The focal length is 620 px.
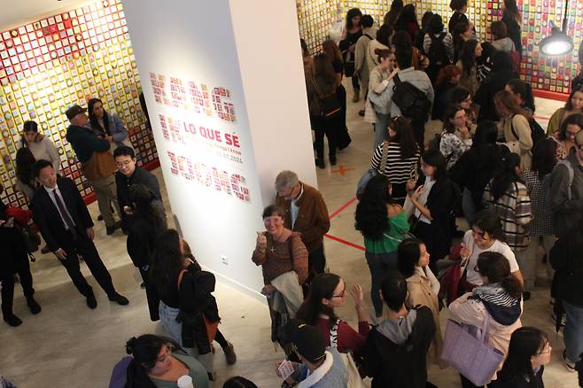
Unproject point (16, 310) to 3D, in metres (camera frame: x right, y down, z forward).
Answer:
(-3.21, 1.36, 7.22)

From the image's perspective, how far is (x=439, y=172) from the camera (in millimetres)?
5547

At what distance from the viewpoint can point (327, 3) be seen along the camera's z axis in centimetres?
1248

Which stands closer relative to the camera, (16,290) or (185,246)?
(185,246)

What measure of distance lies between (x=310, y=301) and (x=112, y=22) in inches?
253

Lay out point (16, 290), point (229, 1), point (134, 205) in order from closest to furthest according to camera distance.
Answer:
point (229, 1) → point (134, 205) → point (16, 290)

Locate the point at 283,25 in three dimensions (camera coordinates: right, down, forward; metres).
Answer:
(-0.07, -1.48, 5.45)

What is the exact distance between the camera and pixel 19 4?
810 centimetres

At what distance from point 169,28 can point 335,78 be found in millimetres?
3236

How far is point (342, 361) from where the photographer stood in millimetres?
3832

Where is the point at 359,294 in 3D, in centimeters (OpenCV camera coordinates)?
(48, 71, 435)

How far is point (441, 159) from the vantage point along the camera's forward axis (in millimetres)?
5496

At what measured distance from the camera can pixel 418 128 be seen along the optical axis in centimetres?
788

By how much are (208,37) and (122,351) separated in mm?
3280

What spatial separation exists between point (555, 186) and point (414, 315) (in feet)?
7.31

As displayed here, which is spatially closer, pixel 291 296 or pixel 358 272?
pixel 291 296

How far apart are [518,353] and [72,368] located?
4429 mm

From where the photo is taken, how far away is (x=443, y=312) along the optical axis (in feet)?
19.7

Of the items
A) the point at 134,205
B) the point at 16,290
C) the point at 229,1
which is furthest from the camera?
the point at 16,290

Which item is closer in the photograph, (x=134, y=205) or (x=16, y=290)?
(x=134, y=205)

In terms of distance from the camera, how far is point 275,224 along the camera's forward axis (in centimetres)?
508

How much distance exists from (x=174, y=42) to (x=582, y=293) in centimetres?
410

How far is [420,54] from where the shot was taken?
9.52 meters
